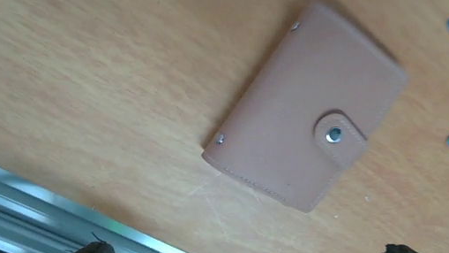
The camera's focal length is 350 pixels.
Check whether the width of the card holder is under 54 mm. No.
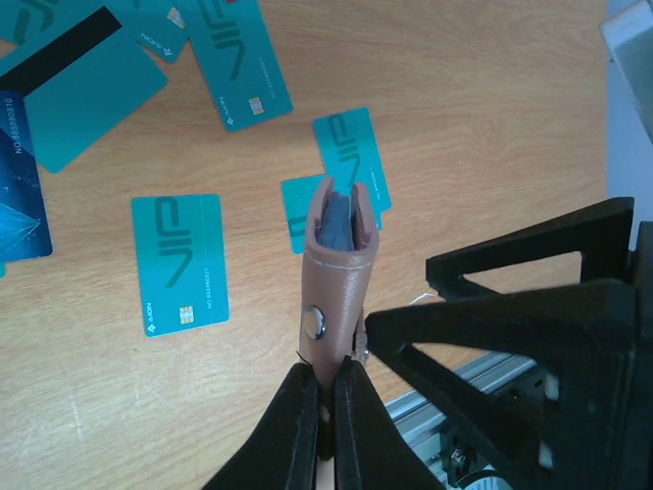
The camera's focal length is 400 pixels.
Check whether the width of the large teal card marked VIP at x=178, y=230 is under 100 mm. Yes.
